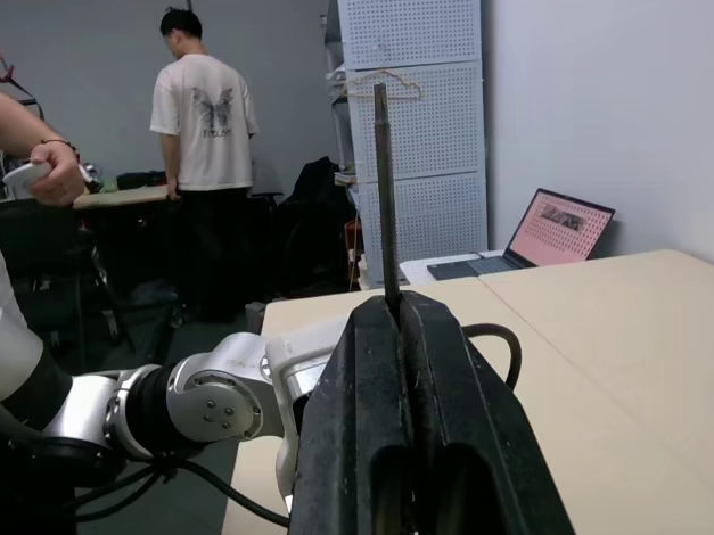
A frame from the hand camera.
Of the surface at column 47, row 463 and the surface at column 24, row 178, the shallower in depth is the surface at column 47, row 463.
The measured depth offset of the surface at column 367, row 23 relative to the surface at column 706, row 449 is 88 centimeters.
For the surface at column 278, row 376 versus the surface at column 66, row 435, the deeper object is the surface at column 66, row 435.
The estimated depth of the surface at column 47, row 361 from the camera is 28 centimeters.
